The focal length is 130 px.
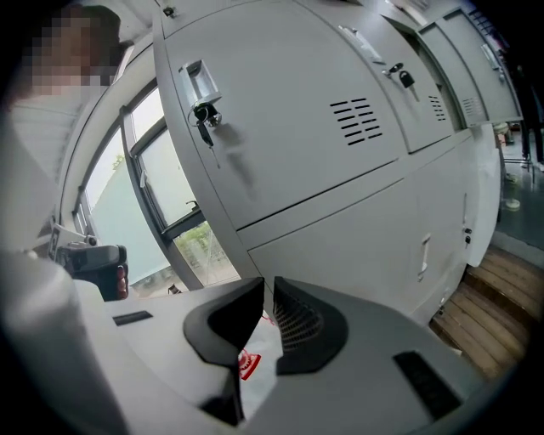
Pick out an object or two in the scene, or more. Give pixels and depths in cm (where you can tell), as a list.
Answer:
- padlock [406,79]
- key [204,119]: 10.9 cm
- pale grey locker door [289,128]: 13.5 cm

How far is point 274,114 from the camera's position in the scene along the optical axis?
0.131 m

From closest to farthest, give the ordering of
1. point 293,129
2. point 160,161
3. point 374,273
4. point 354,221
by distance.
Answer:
point 293,129
point 354,221
point 374,273
point 160,161

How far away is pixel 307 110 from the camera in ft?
0.423

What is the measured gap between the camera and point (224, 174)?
0.148 metres

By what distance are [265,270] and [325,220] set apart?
0.363ft

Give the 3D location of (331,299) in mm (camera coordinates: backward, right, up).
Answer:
(-65, 36, -53)

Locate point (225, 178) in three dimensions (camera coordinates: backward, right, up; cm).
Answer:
(-14.9, -5.7, 4.2)

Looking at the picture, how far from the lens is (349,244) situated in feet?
0.558

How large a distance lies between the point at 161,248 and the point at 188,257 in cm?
33.1

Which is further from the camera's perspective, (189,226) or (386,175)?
(189,226)

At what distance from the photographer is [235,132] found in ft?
0.446

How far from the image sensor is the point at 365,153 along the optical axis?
14.0 centimetres

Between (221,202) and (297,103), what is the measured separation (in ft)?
0.520

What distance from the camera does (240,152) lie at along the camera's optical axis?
5.58 inches

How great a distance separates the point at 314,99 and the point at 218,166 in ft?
0.492

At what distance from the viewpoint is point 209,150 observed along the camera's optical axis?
0.142m

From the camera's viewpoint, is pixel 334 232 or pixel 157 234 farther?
pixel 157 234
